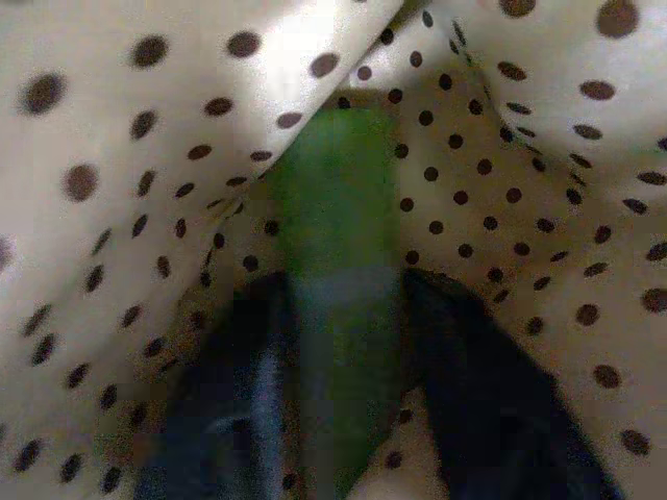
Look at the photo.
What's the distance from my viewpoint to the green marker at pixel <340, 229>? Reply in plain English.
It's about 87 mm away.
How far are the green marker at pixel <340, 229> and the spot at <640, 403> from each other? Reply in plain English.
I'd say 64 mm.
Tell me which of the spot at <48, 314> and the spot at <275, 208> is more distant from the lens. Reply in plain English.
The spot at <275, 208>, I'd say.
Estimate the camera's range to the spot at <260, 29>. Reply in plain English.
Its depth is about 59 mm.
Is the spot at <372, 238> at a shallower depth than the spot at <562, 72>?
no
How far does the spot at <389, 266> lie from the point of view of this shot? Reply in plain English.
I'd say 92 mm.
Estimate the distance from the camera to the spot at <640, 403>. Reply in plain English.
Depth: 73 mm.
